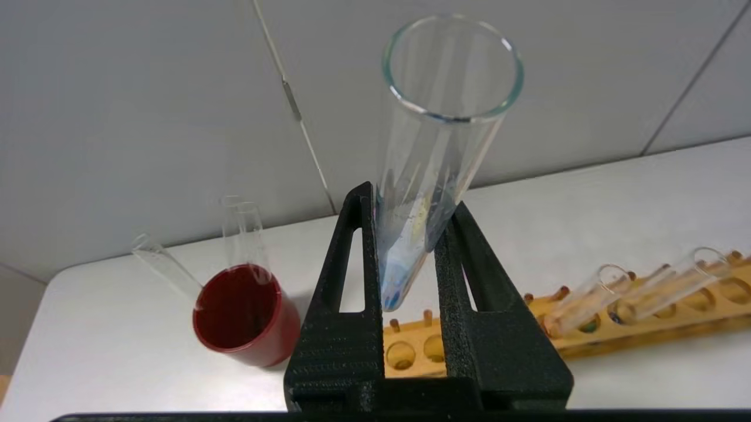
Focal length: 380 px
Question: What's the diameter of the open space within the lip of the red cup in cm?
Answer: 7.4

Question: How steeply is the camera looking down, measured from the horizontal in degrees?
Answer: 56

